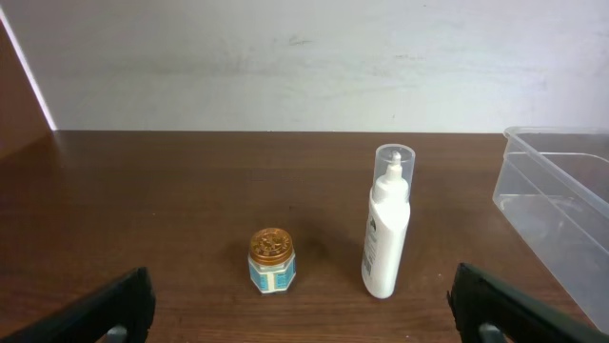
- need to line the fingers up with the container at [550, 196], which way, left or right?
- right
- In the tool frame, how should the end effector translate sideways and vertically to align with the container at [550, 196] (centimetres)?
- right by 25.0 centimetres, down by 8.7 centimetres
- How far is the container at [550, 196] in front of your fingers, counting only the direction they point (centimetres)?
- about 19.9 centimetres
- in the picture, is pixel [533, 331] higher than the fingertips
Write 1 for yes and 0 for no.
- 0
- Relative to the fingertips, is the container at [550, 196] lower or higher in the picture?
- higher
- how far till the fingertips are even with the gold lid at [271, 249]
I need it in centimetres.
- about 14.5 centimetres
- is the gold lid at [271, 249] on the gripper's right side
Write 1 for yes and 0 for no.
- 0
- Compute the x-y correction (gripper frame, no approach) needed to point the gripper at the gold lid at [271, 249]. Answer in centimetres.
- left by 3.0 centimetres, down by 10.9 centimetres
